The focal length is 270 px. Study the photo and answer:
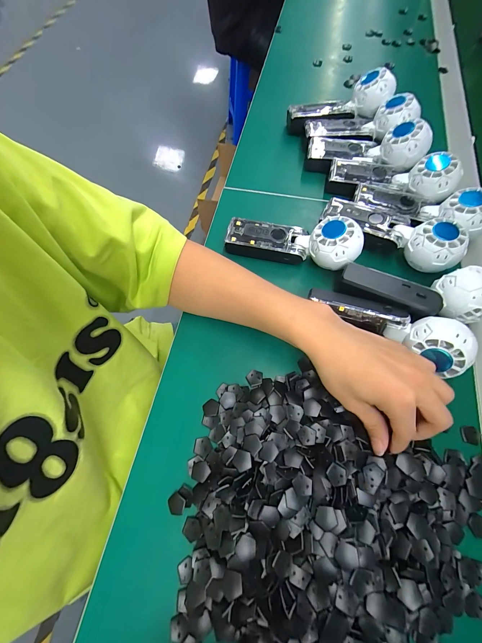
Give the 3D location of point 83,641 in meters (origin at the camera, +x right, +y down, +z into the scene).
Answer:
(-0.148, 0.299, 0.253)

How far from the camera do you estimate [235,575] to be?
0.761ft

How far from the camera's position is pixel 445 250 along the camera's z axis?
1.006 ft

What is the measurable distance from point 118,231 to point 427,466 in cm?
37.1

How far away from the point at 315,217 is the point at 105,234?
0.299 meters

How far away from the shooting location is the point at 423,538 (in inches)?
9.22

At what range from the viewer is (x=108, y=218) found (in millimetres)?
262

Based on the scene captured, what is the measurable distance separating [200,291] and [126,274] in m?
0.079

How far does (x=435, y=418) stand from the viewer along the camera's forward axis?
23.3 cm

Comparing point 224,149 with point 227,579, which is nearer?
point 227,579

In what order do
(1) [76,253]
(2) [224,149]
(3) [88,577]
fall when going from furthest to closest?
(2) [224,149] → (3) [88,577] → (1) [76,253]

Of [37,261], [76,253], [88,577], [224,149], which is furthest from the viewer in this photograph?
[224,149]

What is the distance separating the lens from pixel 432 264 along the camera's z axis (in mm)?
321

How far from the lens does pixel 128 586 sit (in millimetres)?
290

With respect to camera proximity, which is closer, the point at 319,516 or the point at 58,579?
the point at 319,516

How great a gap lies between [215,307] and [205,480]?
0.581ft

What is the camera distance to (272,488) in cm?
24.7

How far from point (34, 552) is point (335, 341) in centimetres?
36.0

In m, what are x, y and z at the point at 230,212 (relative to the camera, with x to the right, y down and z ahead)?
(-0.018, -0.187, 0.466)

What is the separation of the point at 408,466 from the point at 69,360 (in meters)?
0.359

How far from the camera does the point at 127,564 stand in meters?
0.304

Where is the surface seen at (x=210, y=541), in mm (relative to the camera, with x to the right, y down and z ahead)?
(-27, 199, 245)

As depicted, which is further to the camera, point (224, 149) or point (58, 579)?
point (224, 149)
